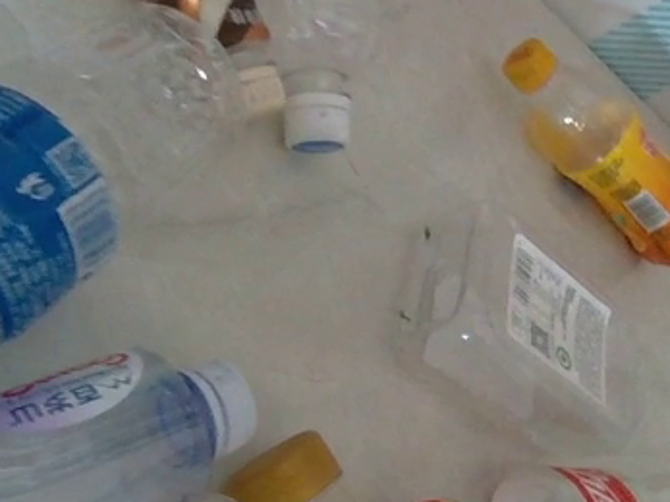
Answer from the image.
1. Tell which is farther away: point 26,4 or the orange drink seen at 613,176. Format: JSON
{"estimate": "orange drink seen at 613,176"}
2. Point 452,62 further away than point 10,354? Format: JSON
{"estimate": true}
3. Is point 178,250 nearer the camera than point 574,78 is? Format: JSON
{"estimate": true}
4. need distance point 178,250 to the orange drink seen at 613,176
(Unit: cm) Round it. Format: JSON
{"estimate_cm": 31}
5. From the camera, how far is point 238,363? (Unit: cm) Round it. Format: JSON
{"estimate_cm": 30}
